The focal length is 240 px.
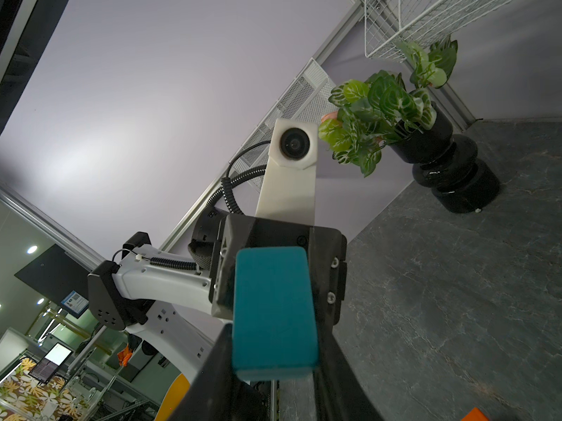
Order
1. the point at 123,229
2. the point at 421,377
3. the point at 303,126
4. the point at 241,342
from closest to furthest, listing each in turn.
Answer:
the point at 241,342 → the point at 303,126 → the point at 421,377 → the point at 123,229

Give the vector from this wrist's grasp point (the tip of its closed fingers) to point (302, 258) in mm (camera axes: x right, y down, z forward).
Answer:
(12, -30, 3)

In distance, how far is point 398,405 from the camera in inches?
13.14

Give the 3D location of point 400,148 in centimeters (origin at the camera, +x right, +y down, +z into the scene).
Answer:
(20.8, -10.1, 42.0)

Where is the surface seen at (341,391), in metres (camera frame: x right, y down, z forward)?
(0.016, 0.044, 0.064)

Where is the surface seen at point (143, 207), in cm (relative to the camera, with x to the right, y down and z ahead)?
(-42.5, -1.1, 71.2)

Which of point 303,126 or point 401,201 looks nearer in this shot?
point 303,126

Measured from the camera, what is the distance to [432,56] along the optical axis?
30.2cm

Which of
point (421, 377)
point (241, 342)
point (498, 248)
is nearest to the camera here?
point (241, 342)

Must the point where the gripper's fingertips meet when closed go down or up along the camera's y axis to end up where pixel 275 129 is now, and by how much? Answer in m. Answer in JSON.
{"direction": "up", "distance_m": 0.099}

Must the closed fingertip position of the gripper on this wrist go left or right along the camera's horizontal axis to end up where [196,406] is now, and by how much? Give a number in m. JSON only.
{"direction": "left", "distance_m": 0.017}

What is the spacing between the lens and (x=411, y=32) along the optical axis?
31.4cm

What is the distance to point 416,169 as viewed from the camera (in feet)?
1.495

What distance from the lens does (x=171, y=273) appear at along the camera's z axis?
32.7 cm

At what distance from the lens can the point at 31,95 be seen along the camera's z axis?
613 mm

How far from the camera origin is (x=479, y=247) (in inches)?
14.99

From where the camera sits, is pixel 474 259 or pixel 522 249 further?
pixel 474 259

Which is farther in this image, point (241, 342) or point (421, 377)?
point (421, 377)

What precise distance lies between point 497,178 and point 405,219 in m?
0.176

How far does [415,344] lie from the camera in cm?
36.6

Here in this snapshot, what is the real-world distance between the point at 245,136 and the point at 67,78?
0.494m

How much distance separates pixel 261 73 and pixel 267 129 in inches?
5.19

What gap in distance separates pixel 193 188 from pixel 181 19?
0.397 meters

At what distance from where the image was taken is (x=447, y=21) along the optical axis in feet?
0.959

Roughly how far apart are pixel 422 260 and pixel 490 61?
374 mm

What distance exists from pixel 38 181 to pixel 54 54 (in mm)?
356

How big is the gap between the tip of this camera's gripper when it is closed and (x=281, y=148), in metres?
0.105
